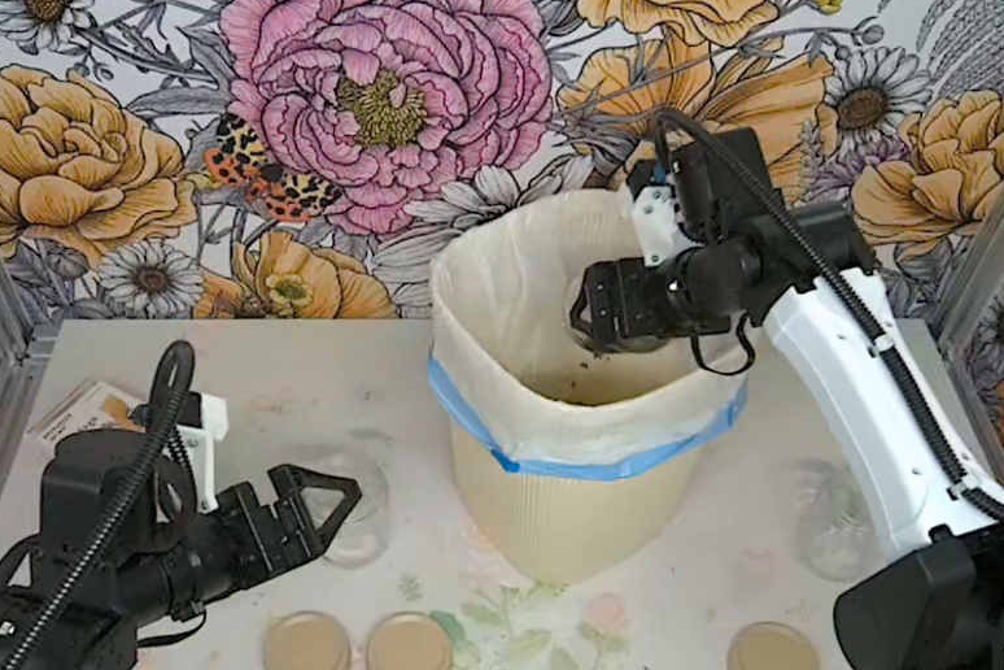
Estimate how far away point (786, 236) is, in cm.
63.1
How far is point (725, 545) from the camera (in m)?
1.049
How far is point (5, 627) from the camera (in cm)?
52.5
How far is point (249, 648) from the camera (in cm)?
95.6
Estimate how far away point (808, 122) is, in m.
1.061
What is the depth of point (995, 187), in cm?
112.9
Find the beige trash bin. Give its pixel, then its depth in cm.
(562, 536), 103.7 cm
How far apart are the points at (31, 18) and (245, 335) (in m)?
0.438
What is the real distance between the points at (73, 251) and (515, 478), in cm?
67.3
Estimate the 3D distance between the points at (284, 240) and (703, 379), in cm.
58.5
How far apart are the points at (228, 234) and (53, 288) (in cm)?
24.9
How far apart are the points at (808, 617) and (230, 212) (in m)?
0.770
